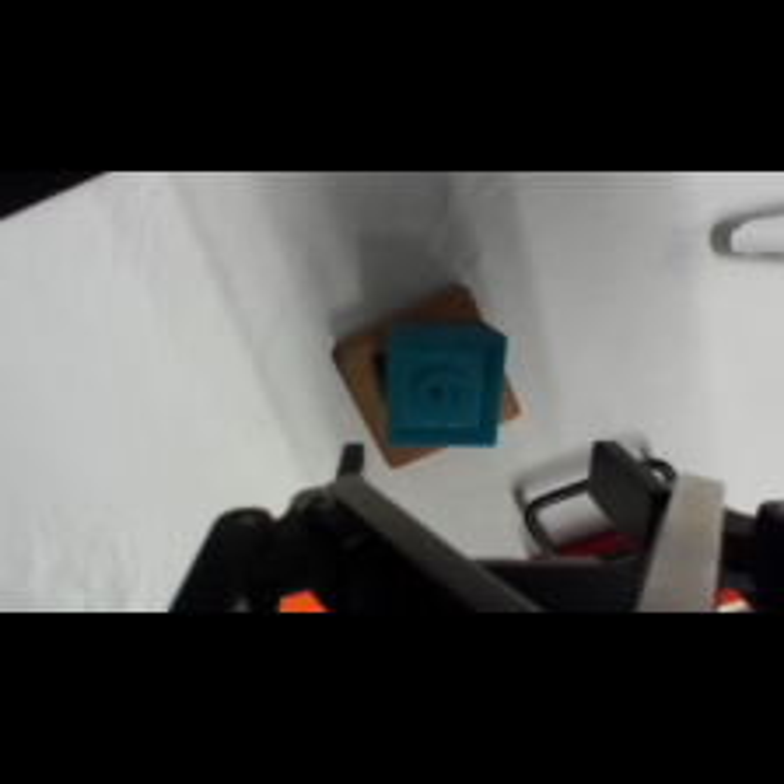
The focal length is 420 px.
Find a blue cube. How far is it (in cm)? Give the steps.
Pixel: (446, 383)
Edges: (386, 385), (502, 385)
Apparent span = 502 - 386 = 116 px
Physical span: about 5.4 cm
Distance = focal length * physical span / apparent span = 420 * 5.4 / 116 = 19.6 cm
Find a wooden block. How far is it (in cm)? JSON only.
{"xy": [355, 355], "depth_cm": 24.6}
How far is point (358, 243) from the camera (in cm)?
26.3
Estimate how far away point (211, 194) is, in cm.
25.7
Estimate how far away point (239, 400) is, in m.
0.295
